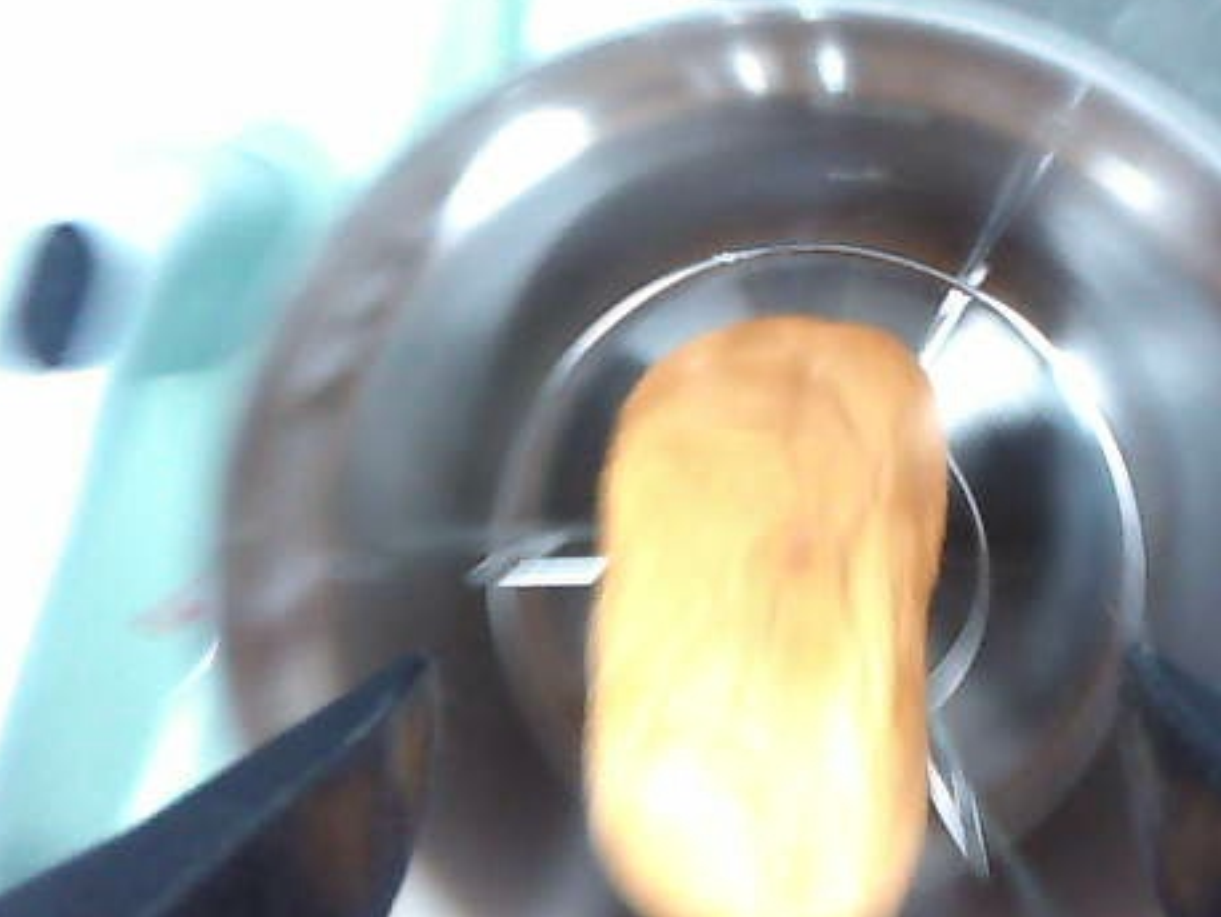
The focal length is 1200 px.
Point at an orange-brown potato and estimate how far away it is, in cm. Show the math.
Location: (763, 635)
Edge pixels: (588, 632), (926, 656)
Size in the image = √((926 - 588)² + (656 - 632)²) = 339 px
Actual size ≈ 4.8 cm
Depth = focal length · actual size / size in the image = 1200 · 4.8 / 339 = 17.0 cm
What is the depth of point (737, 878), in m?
0.171
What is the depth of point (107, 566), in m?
0.199
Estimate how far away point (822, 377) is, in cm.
16.7
